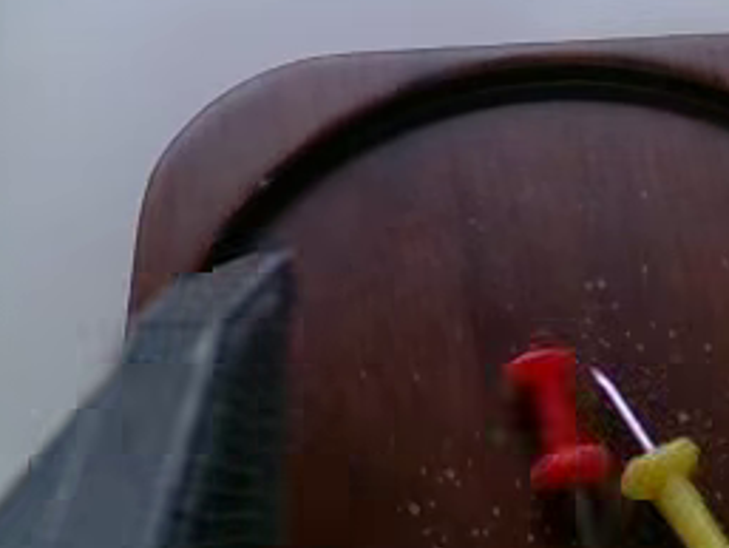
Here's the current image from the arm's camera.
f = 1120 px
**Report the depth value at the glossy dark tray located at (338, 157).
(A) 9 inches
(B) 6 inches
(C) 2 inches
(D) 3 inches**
B

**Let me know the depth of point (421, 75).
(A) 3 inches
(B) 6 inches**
B

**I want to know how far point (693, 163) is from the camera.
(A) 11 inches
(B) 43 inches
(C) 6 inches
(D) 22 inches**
C

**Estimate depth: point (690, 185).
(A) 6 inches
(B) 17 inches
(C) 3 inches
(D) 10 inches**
A

